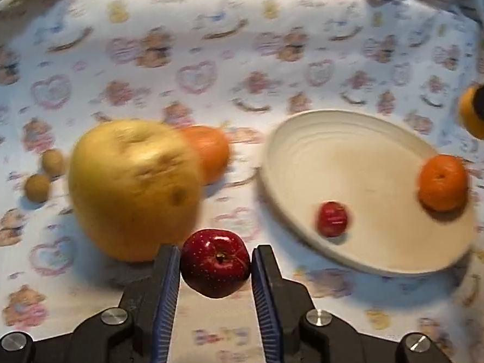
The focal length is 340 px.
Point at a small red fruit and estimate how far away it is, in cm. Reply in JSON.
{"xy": [332, 219], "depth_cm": 21.8}
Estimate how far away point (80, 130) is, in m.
0.29
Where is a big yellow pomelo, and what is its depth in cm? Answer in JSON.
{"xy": [134, 188], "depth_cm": 16.9}
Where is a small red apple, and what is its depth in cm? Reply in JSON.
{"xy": [216, 262], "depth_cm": 11.5}
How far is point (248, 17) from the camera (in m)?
0.27
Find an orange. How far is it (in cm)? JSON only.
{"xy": [442, 182], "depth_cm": 22.8}
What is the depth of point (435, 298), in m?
0.19
